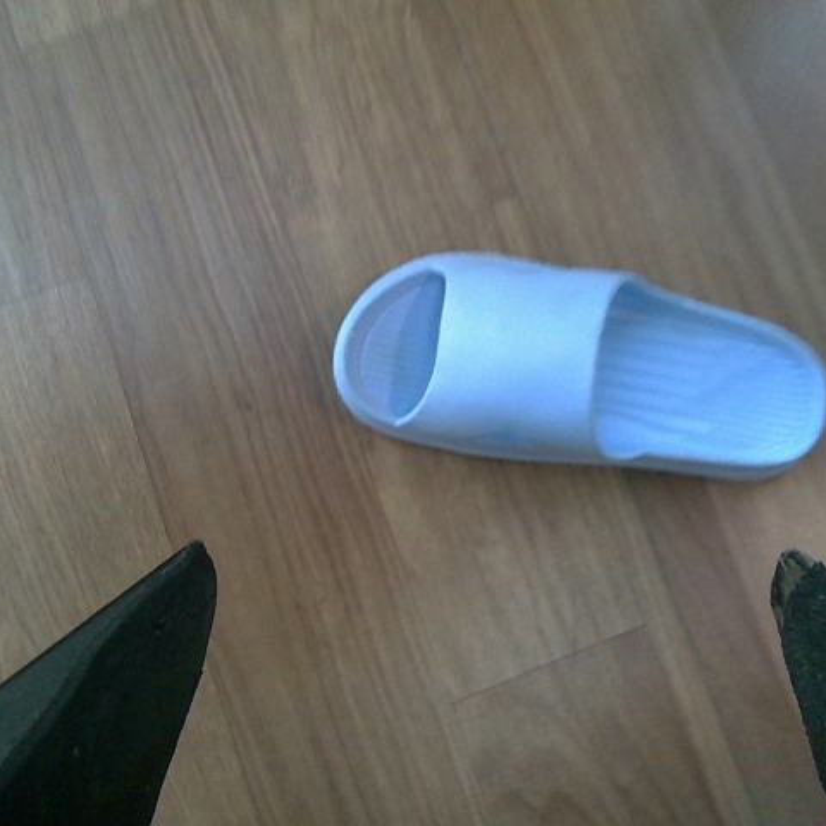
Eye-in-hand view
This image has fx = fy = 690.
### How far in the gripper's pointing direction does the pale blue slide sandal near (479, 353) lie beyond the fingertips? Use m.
About 0.19 m.

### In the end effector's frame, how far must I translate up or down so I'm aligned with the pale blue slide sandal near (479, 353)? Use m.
0.05 m down.

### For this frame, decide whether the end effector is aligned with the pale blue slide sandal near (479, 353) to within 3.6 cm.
no

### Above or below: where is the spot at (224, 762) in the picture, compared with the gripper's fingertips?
Below.

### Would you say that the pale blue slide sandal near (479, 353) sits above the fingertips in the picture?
Yes.

